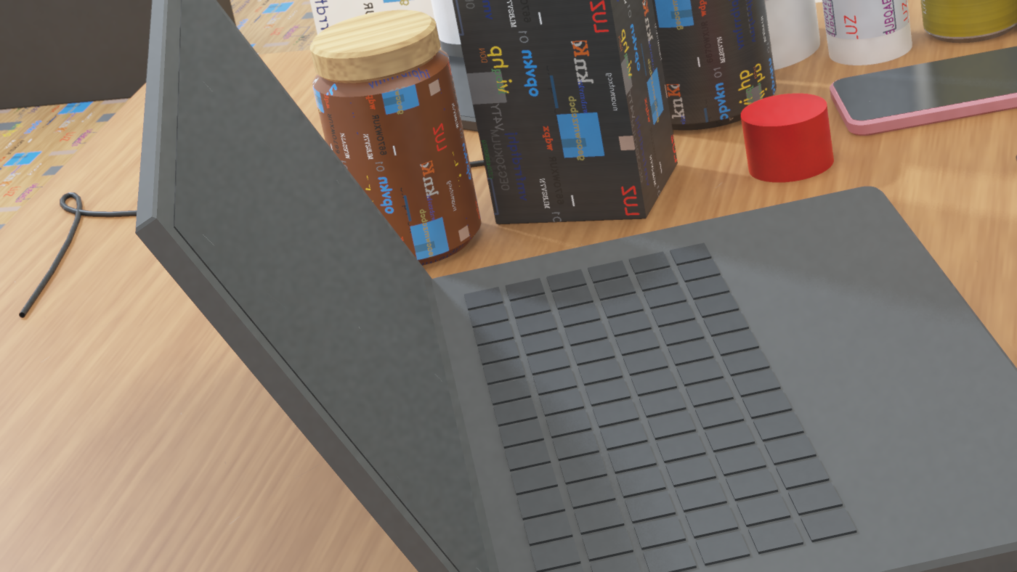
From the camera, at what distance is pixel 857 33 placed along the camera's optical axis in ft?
4.010

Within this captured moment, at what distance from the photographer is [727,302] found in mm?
965

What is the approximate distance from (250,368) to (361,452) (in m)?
0.050

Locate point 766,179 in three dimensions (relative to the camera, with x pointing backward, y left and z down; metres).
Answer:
(-1.108, -0.126, -0.052)

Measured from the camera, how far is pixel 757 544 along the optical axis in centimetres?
78.9

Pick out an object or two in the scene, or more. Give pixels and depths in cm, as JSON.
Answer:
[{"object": "laptop", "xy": [585, 359], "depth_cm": 94.0}, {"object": "jar", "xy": [399, 126], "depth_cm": 105.5}]

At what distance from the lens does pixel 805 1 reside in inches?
49.05

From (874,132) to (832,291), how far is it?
19.9cm

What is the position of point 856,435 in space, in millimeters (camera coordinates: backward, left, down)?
(-847, -130, 56)

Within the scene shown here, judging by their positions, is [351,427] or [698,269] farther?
[698,269]

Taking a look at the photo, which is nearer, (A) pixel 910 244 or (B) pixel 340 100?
(A) pixel 910 244

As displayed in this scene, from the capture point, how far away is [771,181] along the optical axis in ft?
3.631

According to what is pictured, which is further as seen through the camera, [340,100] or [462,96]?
[462,96]

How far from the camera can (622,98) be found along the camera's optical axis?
106.7 cm

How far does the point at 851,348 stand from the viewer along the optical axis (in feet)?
2.986

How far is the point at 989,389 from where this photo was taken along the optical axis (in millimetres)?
860

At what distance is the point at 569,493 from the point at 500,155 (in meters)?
0.295

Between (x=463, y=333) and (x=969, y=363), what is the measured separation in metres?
0.224
